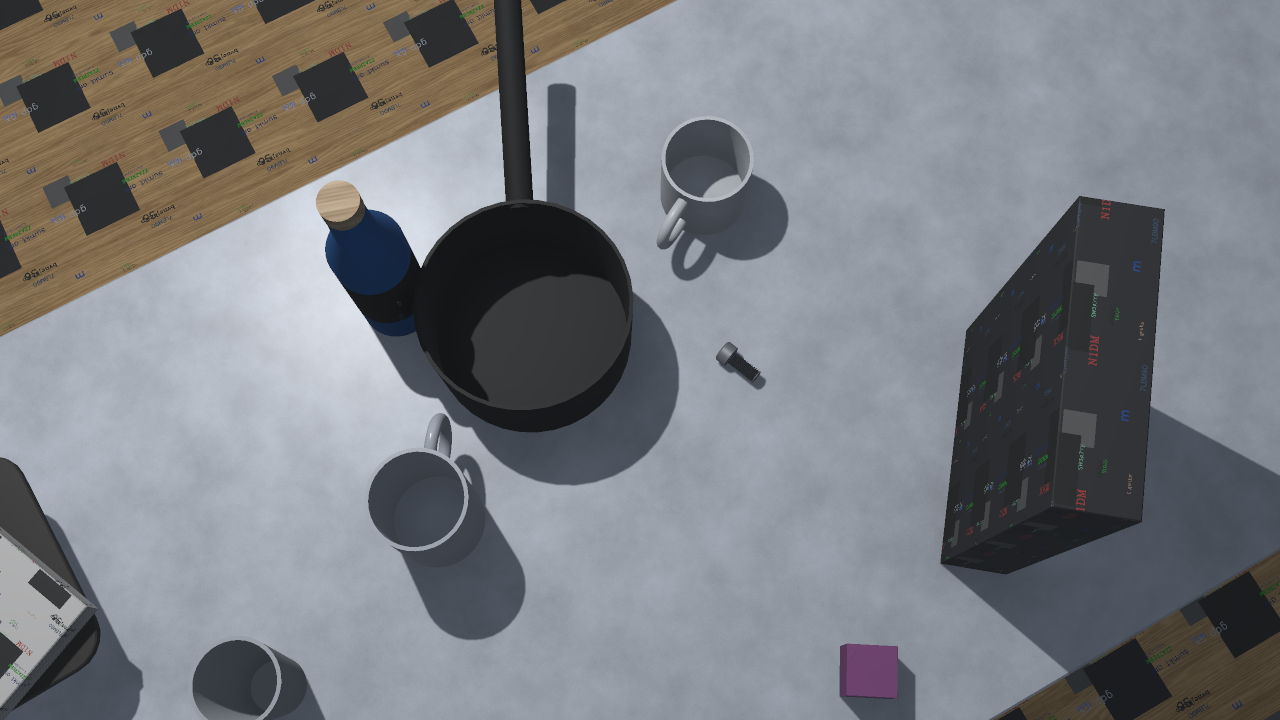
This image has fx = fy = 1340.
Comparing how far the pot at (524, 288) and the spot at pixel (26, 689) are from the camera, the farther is the pot at (524, 288).
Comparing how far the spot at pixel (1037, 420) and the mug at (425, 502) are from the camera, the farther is the mug at (425, 502).
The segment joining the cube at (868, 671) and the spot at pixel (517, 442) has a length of 13.1 inches.
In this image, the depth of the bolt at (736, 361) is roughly 43.4 inches.
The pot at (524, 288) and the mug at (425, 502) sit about 7.8 inches from each other.
